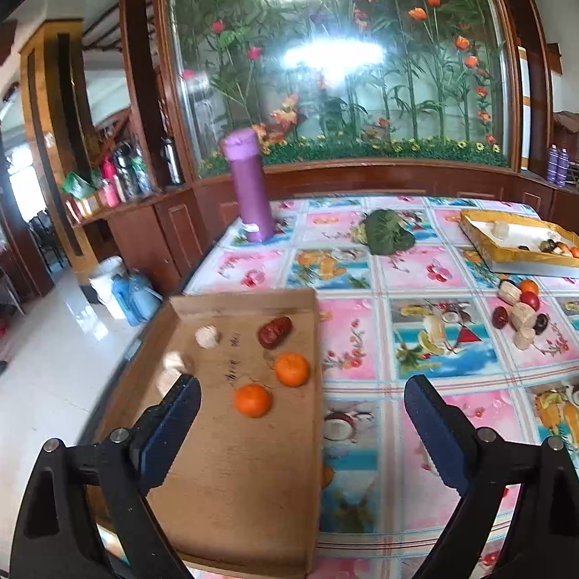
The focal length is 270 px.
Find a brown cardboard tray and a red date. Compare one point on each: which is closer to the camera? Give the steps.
Brown cardboard tray: pixel (259, 481), depth: about 18.5 cm
Red date: pixel (274, 331), depth: about 29.2 cm
Comparison: 18.5 < 29.2
Answer: brown cardboard tray
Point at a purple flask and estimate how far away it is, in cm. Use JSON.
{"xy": [246, 185], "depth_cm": 46.3}
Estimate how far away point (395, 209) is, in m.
0.554
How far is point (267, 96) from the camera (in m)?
1.054
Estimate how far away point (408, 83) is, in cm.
94.5
